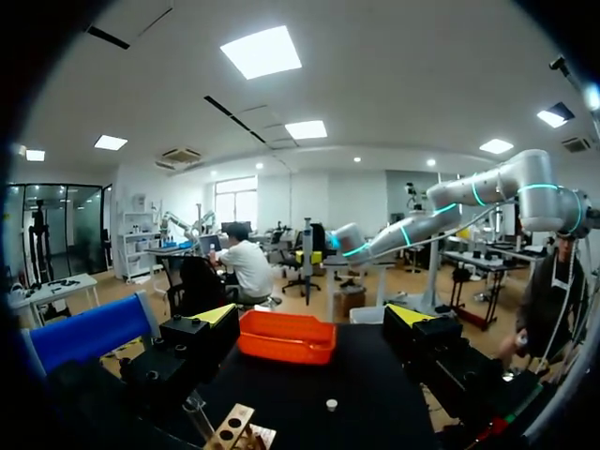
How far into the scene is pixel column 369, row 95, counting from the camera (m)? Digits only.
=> 1.876
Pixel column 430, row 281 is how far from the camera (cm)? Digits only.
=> 206.4
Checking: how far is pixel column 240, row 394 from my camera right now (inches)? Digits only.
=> 12.9
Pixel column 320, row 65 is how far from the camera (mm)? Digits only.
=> 1385
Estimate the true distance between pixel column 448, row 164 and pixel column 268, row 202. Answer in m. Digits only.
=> 4.922
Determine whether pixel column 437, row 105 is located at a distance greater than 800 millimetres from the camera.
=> Yes.
